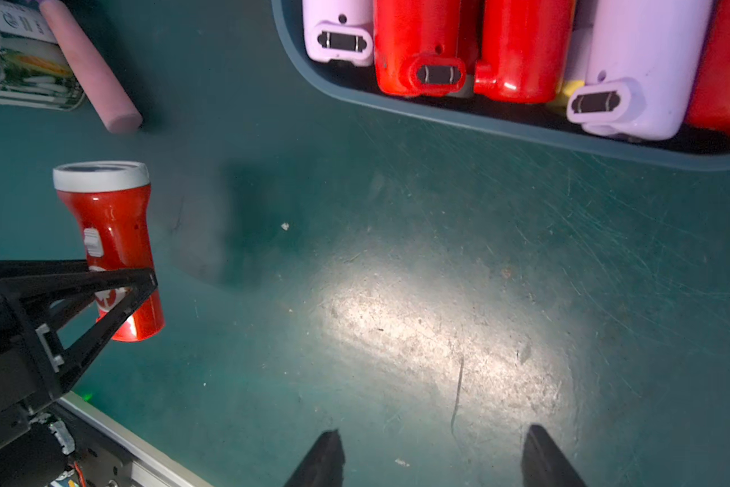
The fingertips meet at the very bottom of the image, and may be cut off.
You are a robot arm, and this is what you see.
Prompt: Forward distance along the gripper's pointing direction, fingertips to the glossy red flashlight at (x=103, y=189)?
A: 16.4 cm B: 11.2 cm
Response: A

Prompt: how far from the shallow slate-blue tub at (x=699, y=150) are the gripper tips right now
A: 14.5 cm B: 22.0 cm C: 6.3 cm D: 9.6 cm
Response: A

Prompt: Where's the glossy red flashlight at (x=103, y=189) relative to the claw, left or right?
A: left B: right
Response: A

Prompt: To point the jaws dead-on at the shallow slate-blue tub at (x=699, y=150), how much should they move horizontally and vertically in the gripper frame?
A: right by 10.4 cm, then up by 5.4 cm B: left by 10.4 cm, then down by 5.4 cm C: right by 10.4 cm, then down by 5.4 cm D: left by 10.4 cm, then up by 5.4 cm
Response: A

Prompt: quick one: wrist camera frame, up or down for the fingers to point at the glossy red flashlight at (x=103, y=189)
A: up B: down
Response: A

